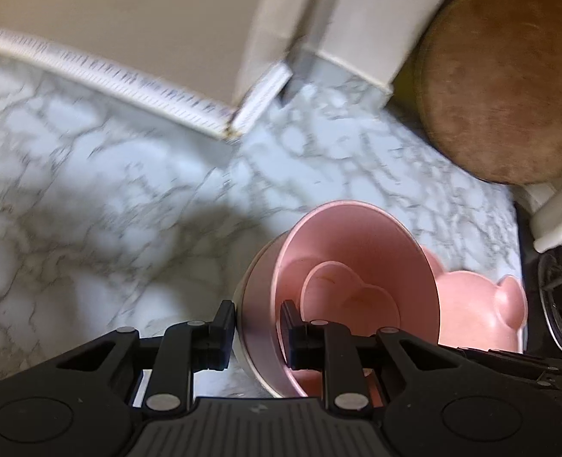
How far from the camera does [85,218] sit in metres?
0.261

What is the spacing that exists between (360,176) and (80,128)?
34.8 centimetres

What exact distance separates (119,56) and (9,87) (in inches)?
8.68

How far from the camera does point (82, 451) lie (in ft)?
0.126

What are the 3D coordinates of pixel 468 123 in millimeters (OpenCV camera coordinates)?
(301, -166, 431)

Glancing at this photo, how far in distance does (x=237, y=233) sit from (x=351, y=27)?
336 millimetres

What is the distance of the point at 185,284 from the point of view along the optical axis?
0.874ft

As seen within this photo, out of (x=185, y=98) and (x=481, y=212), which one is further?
(x=481, y=212)

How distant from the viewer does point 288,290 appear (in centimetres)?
17.2

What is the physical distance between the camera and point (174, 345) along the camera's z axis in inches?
3.41

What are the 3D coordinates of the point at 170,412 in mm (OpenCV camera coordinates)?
(-22, 37, 54)

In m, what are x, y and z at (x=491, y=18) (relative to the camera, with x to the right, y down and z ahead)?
(0.278, -0.267, 0.279)

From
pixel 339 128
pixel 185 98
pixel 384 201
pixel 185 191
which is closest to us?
pixel 185 98

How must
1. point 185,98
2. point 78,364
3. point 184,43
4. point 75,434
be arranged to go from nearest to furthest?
point 75,434, point 78,364, point 184,43, point 185,98

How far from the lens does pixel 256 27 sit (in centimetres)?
20.8

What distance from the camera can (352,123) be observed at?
0.455 meters

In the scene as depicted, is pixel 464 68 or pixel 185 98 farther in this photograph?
pixel 464 68

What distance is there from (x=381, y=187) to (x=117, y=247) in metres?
0.322

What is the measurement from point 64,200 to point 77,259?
0.067 m

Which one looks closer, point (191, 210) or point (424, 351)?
point (424, 351)

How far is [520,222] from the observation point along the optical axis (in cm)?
51.0

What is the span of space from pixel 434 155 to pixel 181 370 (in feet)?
1.773

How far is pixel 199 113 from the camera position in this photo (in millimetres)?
287
